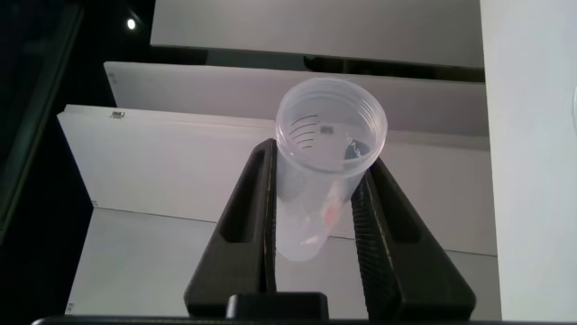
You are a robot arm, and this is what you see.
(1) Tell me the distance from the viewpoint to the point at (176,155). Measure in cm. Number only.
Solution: 100
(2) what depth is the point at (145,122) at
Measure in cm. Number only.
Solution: 94
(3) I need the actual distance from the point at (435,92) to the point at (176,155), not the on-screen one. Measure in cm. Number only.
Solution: 94
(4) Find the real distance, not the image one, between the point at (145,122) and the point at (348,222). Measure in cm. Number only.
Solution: 76
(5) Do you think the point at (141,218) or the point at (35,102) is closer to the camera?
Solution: point at (141,218)
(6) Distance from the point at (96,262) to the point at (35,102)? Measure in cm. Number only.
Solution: 163
